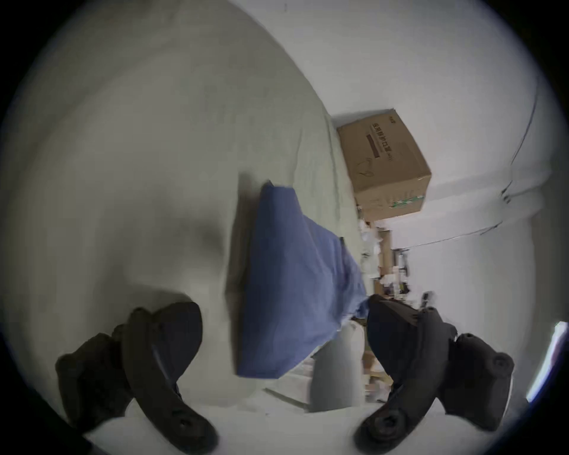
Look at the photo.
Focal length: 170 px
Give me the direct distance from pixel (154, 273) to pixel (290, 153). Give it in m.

0.237 m.

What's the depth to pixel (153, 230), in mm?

75 mm.

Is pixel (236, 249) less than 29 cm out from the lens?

Yes.

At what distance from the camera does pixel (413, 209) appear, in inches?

40.7 in.

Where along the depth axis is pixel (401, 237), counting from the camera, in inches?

95.3 in.

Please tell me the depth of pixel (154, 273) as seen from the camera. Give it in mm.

71 mm.

